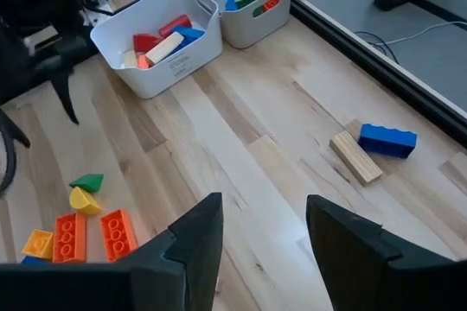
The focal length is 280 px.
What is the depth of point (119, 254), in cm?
34.3
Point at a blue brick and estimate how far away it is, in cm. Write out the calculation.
Pixel: (389, 142)
Edge pixels: (384, 154), (389, 129)
Apparent span = √((389 - 384)² + (154 - 129)²) = 25 px
Physical span ≈ 3.3 cm
Depth = focal length · physical span / apparent span = 280 · 3.3 / 25 = 37.0 cm
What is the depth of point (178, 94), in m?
0.48
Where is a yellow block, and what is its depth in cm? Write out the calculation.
Pixel: (84, 203)
Edge pixels: (70, 194), (100, 212)
Apparent span = √((100 - 70)² + (212 - 194)²) = 35 px
Physical span ≈ 4.6 cm
Depth = focal length · physical span / apparent span = 280 · 4.6 / 35 = 36.8 cm
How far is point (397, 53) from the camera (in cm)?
152.5
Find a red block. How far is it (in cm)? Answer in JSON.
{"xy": [182, 21], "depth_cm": 52.8}
